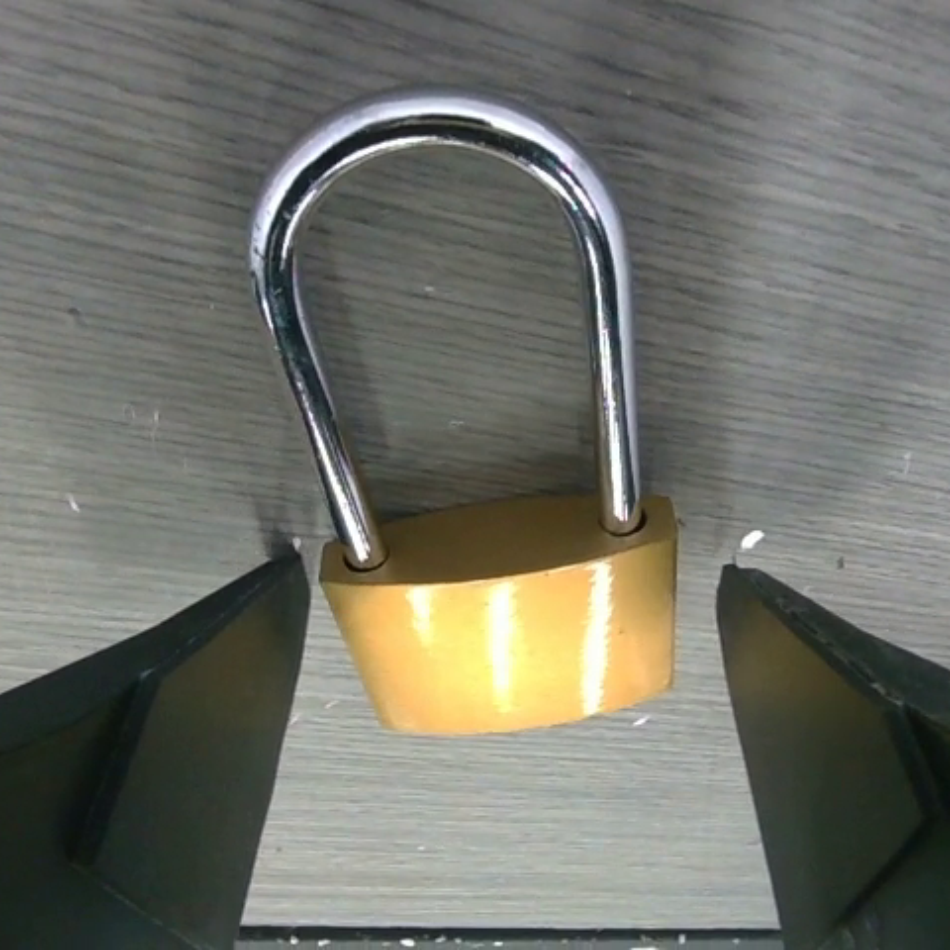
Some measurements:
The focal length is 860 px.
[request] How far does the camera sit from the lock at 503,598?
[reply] 12.8 centimetres.
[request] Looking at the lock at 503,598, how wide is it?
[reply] 4.6 centimetres.
